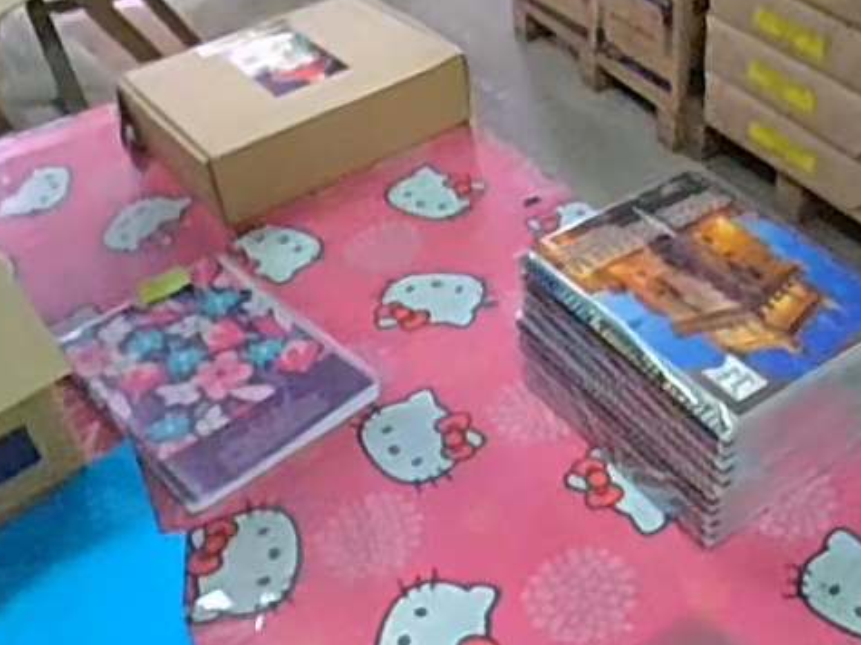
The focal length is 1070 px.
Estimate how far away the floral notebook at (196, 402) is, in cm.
79.4
